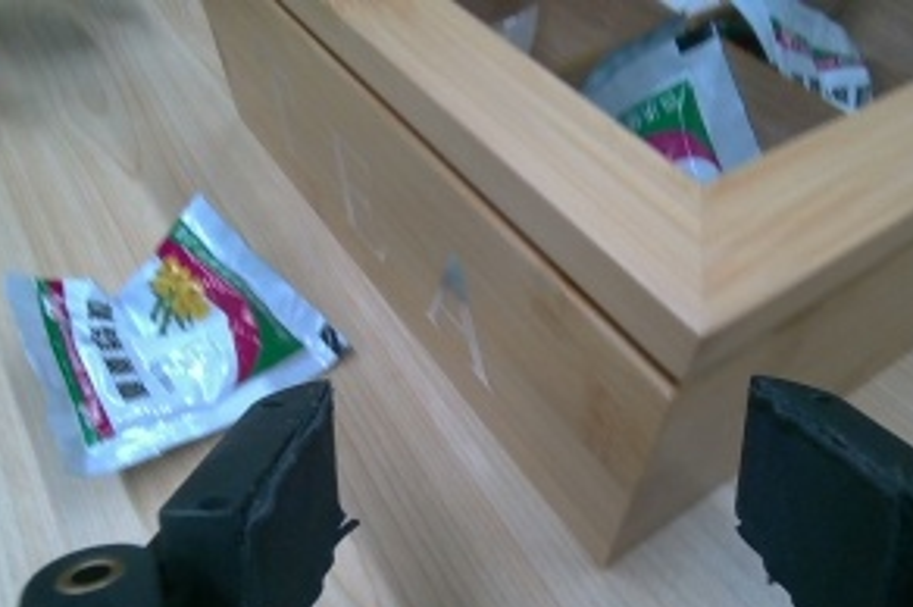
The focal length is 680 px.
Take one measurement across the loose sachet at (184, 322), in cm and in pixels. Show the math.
Actual size ≈ 6.9 cm
Edges: (43, 385), (283, 279)
Size in pixels = √((283 − 43)² + (385 − 279)²) = 262 px
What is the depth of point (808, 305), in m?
0.114
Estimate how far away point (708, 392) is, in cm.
11.4
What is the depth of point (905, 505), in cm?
6.5
